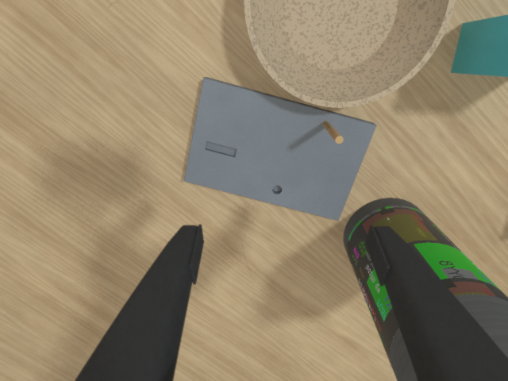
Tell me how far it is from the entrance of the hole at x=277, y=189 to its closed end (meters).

Roughly 0.005 metres

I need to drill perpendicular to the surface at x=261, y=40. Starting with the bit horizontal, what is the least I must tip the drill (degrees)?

Roughly 29°

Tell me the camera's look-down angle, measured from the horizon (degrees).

Roughly 68°

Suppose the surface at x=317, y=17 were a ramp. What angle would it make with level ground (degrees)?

Roughly 0°

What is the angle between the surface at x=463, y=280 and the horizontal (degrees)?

Roughly 90°

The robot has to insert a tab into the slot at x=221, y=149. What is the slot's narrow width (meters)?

Roughly 0.006 metres

